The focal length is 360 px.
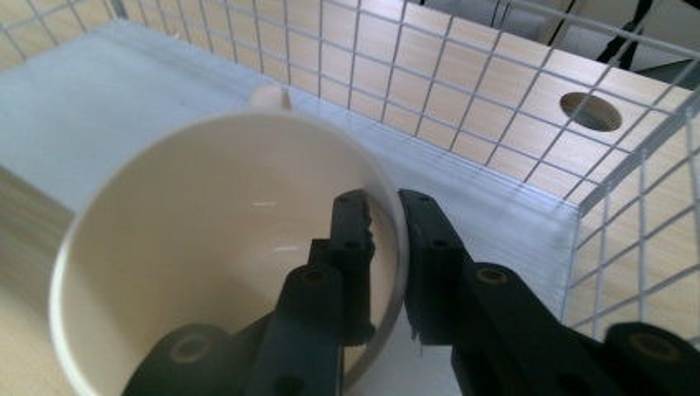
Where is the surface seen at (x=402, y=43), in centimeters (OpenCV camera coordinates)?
(5.1, -14.9, 34.7)

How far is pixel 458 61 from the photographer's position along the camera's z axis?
0.336m

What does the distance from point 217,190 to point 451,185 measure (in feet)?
0.446

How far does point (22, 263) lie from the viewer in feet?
0.617

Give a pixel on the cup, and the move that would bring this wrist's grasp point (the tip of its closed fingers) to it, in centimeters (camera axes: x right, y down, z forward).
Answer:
[207, 248], offset (-7.6, 1.7, 5.6)

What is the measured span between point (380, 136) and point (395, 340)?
13.3cm

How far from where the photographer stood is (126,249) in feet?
0.398

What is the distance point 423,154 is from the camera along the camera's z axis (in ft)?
0.771

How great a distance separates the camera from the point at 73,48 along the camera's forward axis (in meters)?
0.282

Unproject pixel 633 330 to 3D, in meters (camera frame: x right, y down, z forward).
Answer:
(0.046, 0.021, 0.057)

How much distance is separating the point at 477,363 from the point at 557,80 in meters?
0.342

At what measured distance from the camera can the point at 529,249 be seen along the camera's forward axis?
0.646 ft

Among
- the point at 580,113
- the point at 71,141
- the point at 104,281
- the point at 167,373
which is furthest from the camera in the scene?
the point at 580,113

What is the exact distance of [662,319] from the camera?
0.633 ft

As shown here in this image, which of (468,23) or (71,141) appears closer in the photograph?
(71,141)

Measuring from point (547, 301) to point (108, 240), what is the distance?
0.191m

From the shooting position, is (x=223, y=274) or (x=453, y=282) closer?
(x=453, y=282)

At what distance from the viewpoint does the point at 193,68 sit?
27.6 centimetres
